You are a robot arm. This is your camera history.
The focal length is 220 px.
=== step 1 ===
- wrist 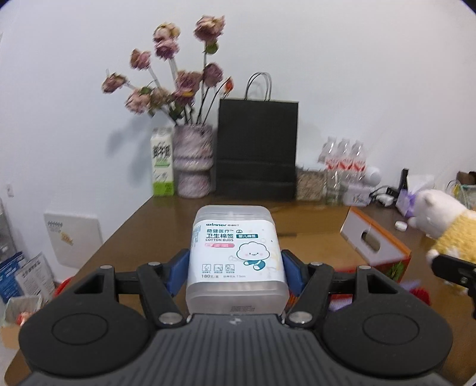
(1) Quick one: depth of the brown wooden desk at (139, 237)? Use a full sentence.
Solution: In this image, the depth of the brown wooden desk at (139, 237) is roughly 46.0 cm.
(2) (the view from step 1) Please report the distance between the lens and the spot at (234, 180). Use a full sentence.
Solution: The estimated depth of the spot at (234, 180) from the camera is 70.8 cm.
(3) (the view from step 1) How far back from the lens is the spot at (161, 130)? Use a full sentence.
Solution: The depth of the spot at (161, 130) is 69.9 cm.
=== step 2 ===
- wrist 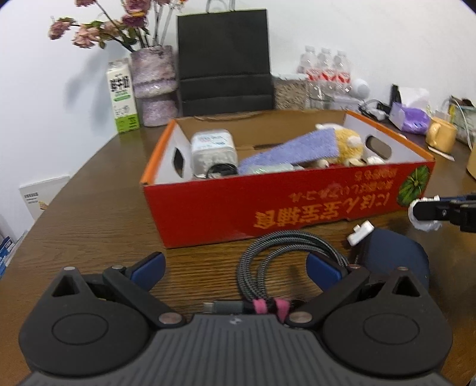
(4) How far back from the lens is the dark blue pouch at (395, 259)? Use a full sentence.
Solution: Looking through the camera, the dark blue pouch at (395, 259) is about 13.5 cm away.
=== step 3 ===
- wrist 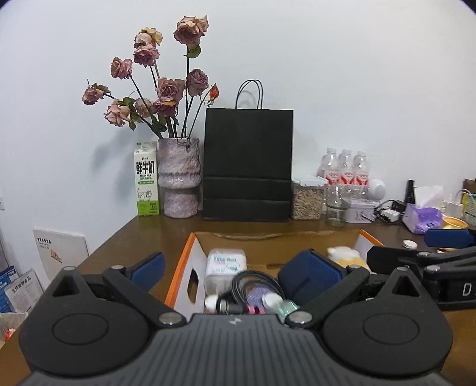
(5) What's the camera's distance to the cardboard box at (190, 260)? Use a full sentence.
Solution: In camera coordinates, the cardboard box at (190, 260) has a depth of 30.7 cm.
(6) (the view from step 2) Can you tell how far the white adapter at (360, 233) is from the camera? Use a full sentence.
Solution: The white adapter at (360, 233) sits 17.6 cm from the camera.
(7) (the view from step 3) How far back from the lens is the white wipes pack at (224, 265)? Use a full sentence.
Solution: The white wipes pack at (224, 265) appears at a camera distance of 32.6 cm.
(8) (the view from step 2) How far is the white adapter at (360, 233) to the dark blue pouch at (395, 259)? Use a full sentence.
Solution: A string stretched from the white adapter at (360, 233) to the dark blue pouch at (395, 259) would measure 4.5 cm.
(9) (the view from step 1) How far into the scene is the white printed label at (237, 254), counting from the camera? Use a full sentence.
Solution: The estimated depth of the white printed label at (237, 254) from the camera is 13.2 cm.
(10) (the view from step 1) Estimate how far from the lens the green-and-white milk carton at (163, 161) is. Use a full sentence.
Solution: The camera is separated from the green-and-white milk carton at (163, 161) by 70.9 cm.
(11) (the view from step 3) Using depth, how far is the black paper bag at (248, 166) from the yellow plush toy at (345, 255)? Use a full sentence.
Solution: The distance from the black paper bag at (248, 166) to the yellow plush toy at (345, 255) is 37.3 cm.
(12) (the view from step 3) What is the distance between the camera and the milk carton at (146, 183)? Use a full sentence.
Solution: The picture puts the milk carton at (146, 183) at a depth of 64.8 cm.
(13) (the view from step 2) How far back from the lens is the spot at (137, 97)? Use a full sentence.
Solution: The spot at (137, 97) is at a depth of 54.2 cm.
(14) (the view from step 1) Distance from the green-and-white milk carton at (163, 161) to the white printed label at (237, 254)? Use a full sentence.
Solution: The Euclidean distance from the white printed label at (237, 254) to the green-and-white milk carton at (163, 161) measures 64.8 cm.
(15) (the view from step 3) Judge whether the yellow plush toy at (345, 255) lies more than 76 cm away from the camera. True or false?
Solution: False
